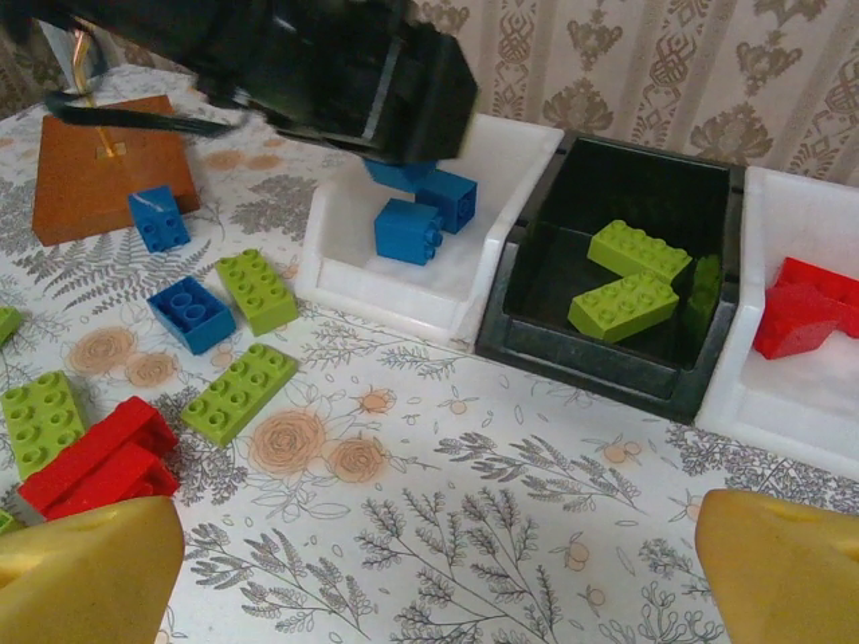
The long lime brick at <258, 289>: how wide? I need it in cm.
3.1cm

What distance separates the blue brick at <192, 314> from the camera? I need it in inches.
13.1in

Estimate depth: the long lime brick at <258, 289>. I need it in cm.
34.6cm

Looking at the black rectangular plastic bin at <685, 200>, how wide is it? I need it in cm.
11.8cm

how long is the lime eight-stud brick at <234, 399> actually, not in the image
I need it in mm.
62mm

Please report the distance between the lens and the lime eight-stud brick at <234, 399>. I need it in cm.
29.4cm

